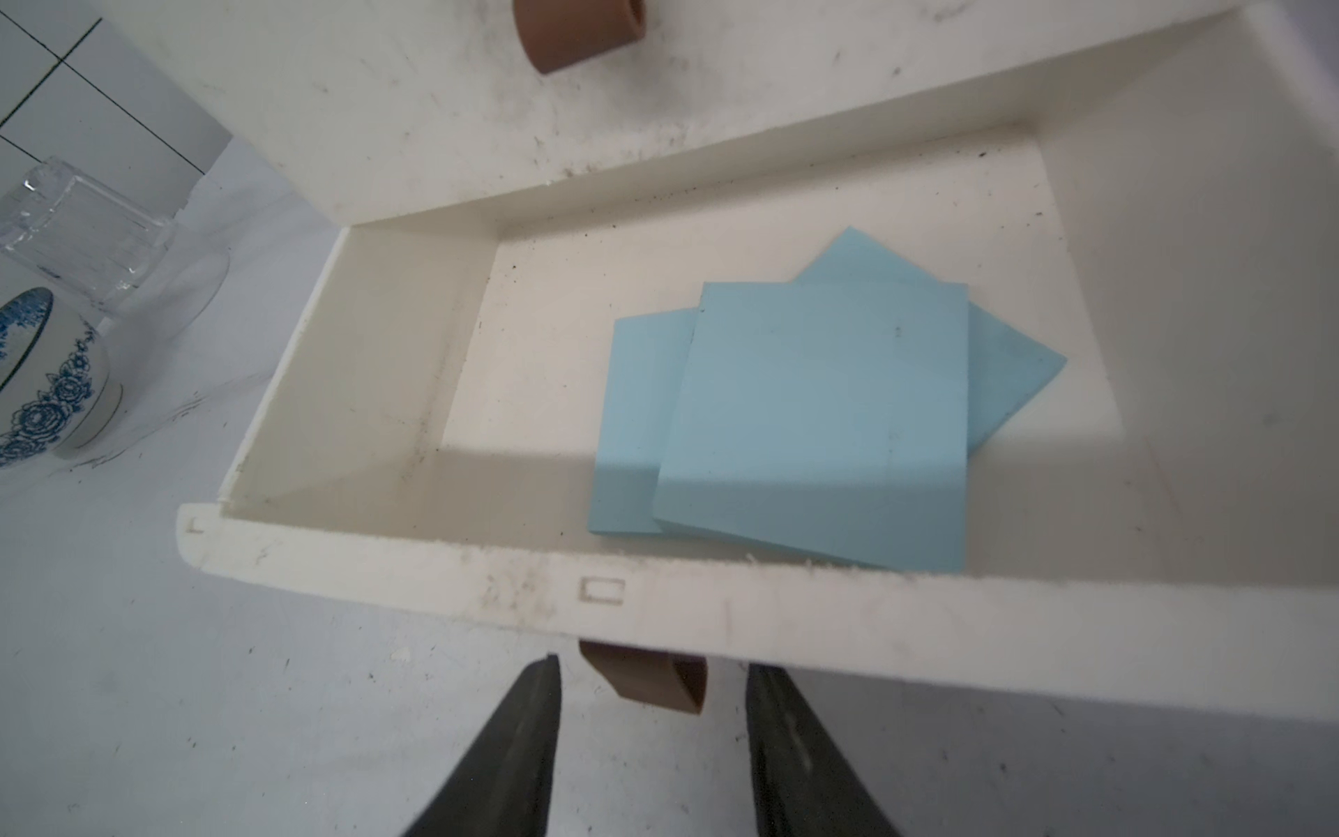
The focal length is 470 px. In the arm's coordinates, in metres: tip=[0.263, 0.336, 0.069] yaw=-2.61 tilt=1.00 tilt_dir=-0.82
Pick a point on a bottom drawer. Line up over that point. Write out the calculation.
Bottom drawer: at (507, 586)
Where the gripper would land: (710, 689)
Gap right in the image ≈ -0.022 m
Gap up in the image ≈ 0.015 m
Image right, in the arm's axes = (cos(yaw), sin(yaw)) = (cos(-2.61), sin(-2.61)) = (-0.862, -0.507)
Image up, in the arm's axes = (-sin(yaw), cos(yaw)) = (0.507, -0.862)
Move = gap right · image right + gap up · image up = -0.022 · (-0.862, -0.507) + 0.015 · (0.507, -0.862) = (0.027, -0.002) m
Goal = tip + move = (0.263, 0.336) + (0.027, -0.002) = (0.290, 0.334) m
Length of the move = √(0.027² + (-0.002)²) = 0.027 m
Lined up before the move (within 0.02 m)? 0.027 ≥ 0.02, so no
